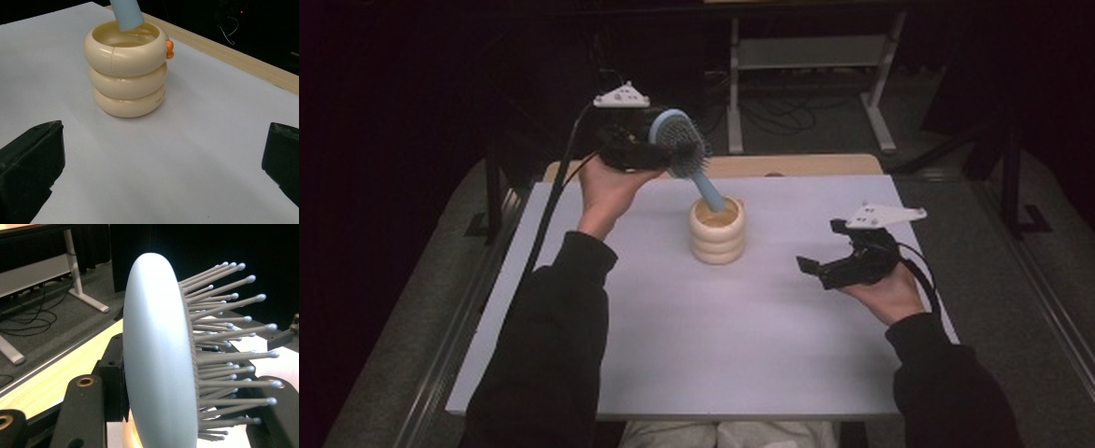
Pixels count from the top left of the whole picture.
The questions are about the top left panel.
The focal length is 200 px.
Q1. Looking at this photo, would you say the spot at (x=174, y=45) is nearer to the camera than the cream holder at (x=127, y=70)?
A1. Nope

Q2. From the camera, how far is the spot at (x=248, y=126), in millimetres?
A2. About 267 millimetres

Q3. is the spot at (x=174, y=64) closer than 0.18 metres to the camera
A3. Nope

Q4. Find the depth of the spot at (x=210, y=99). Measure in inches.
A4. About 11.9 inches

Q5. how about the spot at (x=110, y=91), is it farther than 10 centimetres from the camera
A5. Yep

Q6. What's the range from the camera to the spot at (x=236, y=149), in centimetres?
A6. About 24.0 centimetres

